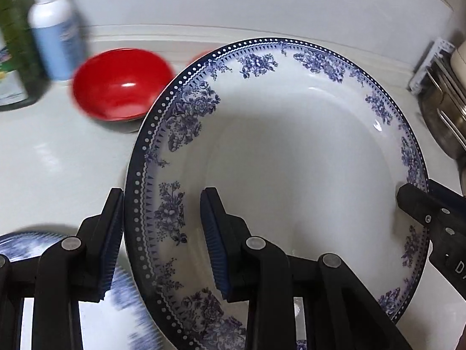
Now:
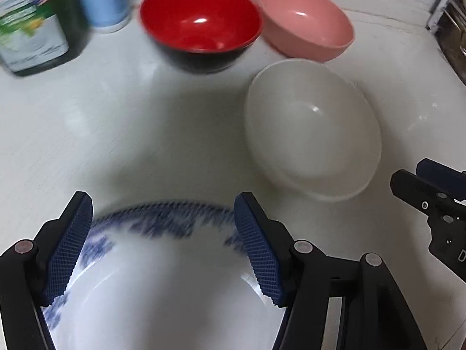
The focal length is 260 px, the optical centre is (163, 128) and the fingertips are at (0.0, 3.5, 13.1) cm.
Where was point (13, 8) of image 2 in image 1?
out of view
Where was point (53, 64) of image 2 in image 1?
[16, 106]
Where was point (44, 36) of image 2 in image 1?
[7, 85]
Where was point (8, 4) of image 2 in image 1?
out of view
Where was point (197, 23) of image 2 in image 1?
[125, 86]
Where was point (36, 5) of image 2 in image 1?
[0, 61]
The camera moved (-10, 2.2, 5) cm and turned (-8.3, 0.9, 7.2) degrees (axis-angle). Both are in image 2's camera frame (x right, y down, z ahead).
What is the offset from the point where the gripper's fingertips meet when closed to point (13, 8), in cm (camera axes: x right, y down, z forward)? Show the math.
Same point in image 1: out of view, so can't triangulate
Estimated depth ~ 19.8 cm
Right of the camera ~ -14.3 cm
Down from the camera ~ -11.5 cm
From the fingertips = (right, down, depth) - fingertips = (-14.3, -11.5, 19.8) - (0.0, 3.5, 13.1) = (-14.3, -15.0, 6.7) cm
Between the fingers? no
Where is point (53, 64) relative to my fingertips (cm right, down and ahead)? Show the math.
Same point in image 1: (16, 106)
Lens distortion: too large to triangulate
Estimated depth ~ 28.4 cm
Right of the camera ~ -13.1 cm
Down from the camera ~ -7.6 cm
From the fingertips = (right, down, depth) - fingertips = (-13.1, -7.6, 28.4) - (0.0, 3.5, 13.1) = (-13.1, -11.1, 15.3) cm
Between the fingers? no
